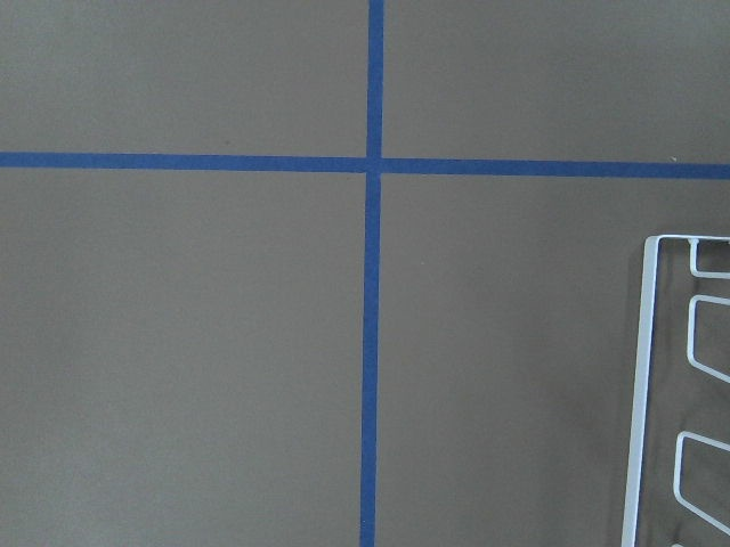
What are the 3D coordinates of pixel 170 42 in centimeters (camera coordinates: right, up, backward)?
(-13.1, 15.7, -35.7)

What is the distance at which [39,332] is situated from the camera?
1.202 feet

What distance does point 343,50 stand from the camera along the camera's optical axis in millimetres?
353

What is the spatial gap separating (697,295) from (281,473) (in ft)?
0.99

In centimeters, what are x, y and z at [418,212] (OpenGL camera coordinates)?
(3.6, 4.3, -35.6)

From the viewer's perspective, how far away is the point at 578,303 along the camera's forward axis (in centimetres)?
35.4

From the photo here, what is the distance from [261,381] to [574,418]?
0.699 ft

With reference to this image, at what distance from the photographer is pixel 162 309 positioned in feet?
1.19

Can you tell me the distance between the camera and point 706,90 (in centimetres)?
34.8

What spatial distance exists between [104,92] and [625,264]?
370mm

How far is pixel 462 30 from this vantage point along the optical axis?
35.1 cm

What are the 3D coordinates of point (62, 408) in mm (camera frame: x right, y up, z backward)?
(-211, -93, -368)

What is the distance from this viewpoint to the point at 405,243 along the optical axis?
35.7cm

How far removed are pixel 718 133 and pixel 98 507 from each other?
0.49 m

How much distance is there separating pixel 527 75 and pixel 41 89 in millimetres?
329

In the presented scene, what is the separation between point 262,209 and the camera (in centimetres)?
35.9

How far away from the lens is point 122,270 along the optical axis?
1.192ft

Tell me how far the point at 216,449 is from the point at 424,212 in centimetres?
21.7
